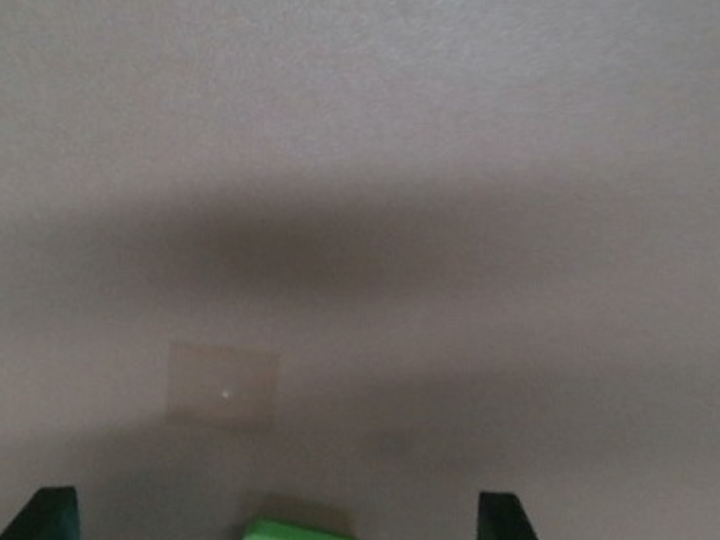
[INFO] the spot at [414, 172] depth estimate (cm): 20
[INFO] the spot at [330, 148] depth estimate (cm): 20
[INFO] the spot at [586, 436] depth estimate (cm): 22
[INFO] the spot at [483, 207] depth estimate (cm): 21
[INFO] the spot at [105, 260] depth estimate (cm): 21
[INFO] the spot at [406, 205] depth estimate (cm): 21
